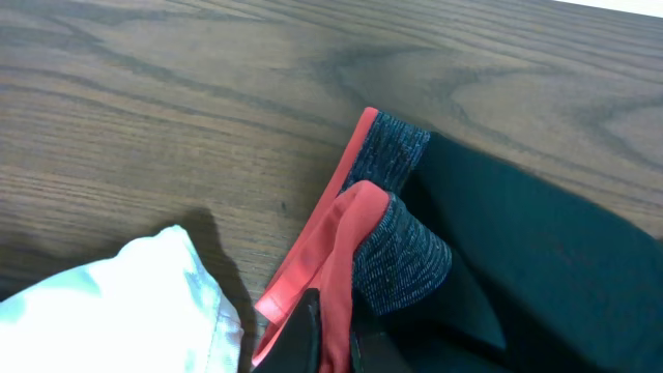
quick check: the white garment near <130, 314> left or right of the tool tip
left
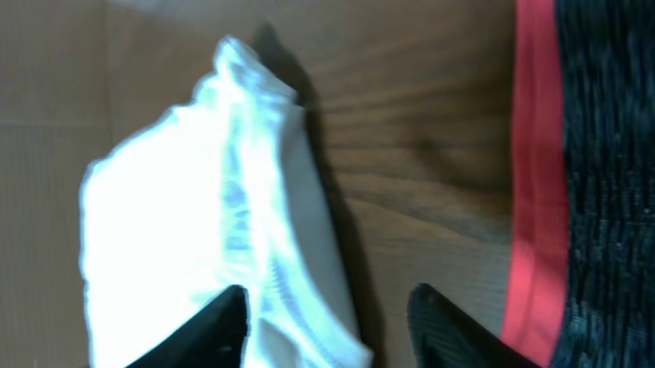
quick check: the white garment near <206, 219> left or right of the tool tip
left
